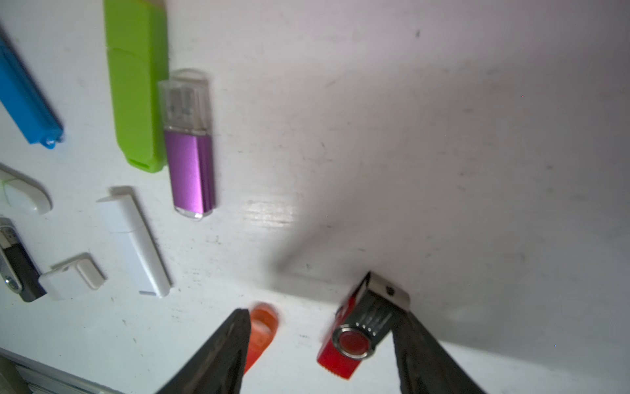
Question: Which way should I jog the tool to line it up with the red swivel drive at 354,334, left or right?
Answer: Right.

